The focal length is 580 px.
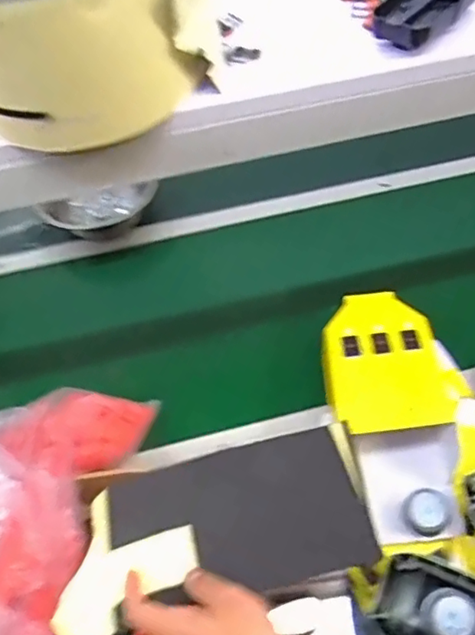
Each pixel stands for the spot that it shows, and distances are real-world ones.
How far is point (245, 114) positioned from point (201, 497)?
391 millimetres

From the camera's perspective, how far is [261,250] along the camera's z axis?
110.8 centimetres

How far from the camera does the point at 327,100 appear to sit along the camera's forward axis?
16.98 inches

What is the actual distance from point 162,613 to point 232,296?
0.752 meters

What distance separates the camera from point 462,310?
1012 millimetres

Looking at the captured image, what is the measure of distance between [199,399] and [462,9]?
608 millimetres

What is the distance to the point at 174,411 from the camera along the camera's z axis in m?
0.875

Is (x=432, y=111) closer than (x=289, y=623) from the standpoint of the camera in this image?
Yes

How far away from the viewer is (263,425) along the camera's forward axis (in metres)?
0.798

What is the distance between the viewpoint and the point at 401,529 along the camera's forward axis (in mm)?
675

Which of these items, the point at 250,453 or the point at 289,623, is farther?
the point at 250,453

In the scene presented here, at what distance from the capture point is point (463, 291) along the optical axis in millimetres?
979

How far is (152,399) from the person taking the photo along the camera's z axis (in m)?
0.865

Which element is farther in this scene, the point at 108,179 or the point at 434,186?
the point at 434,186

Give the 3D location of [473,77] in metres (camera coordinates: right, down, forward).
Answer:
(0.186, -0.190, 0.435)

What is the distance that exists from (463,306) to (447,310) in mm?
28

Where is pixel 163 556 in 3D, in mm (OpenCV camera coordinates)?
(-65, 214, 538)

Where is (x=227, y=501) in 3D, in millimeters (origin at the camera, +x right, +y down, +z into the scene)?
(-9, 192, 619)

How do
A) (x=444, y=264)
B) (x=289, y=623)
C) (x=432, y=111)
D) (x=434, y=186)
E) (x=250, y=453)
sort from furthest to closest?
(x=434, y=186)
(x=444, y=264)
(x=250, y=453)
(x=289, y=623)
(x=432, y=111)

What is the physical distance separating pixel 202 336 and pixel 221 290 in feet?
0.874

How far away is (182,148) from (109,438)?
16.67 inches

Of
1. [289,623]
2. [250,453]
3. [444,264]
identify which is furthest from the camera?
[444,264]

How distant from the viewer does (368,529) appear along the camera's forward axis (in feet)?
1.945
